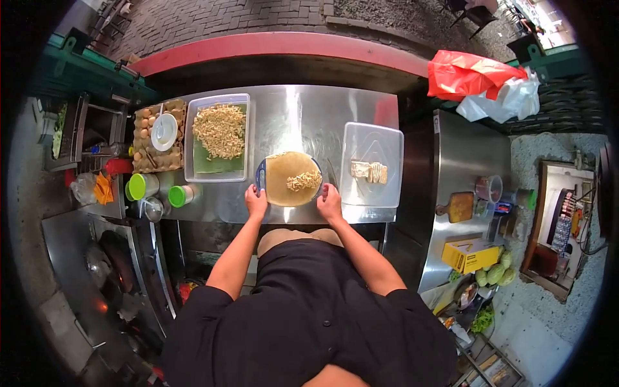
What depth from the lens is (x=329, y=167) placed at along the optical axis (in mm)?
810

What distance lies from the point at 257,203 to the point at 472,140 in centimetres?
128.4

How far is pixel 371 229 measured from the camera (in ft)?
5.452

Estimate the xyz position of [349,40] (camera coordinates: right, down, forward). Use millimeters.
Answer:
(181, -727, 731)

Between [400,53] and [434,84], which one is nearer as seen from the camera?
[434,84]

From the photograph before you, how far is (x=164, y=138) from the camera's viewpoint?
628 mm

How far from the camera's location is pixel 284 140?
77.5cm

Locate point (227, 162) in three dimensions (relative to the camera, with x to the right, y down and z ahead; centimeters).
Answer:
(-35.0, -12.6, 77.1)

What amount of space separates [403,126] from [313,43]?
2.508ft

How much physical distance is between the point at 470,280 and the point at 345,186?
1122 millimetres

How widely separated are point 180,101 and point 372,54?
0.890 metres

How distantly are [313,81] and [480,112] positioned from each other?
32.00 inches

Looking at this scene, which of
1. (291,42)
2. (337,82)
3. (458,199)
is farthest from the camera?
(337,82)

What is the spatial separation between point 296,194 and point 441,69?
0.746 meters

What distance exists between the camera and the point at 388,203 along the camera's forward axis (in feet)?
2.740

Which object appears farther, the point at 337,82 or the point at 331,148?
the point at 337,82

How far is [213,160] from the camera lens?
0.764m

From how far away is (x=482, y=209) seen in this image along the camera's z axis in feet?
2.656

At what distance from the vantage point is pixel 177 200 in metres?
0.689

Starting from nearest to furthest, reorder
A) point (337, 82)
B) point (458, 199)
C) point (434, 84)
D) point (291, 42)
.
point (434, 84) → point (291, 42) → point (458, 199) → point (337, 82)

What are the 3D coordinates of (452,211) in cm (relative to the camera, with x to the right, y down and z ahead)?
(70.6, 9.3, 80.3)

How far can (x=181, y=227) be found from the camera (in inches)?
61.34
